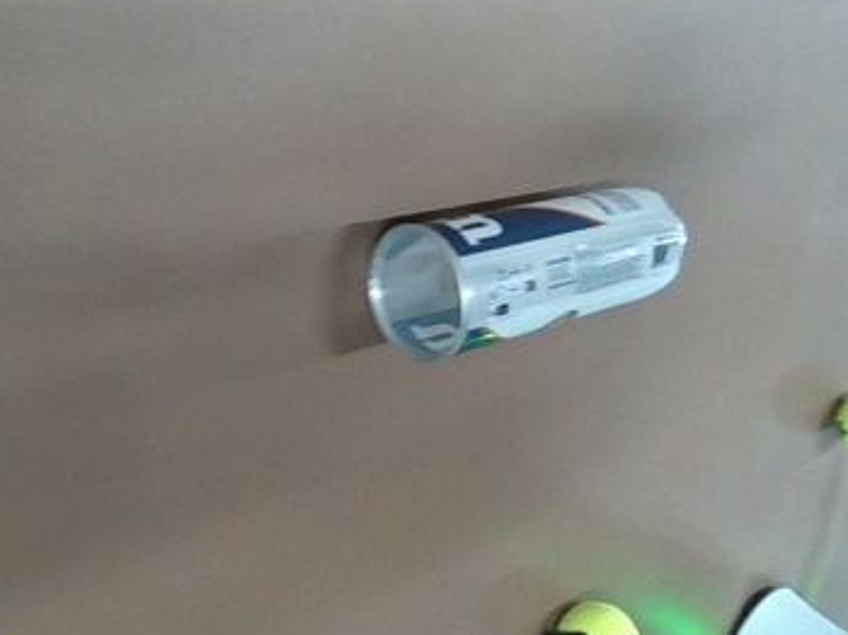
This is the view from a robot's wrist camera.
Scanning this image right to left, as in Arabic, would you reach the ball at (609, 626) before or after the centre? before
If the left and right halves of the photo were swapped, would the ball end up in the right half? no
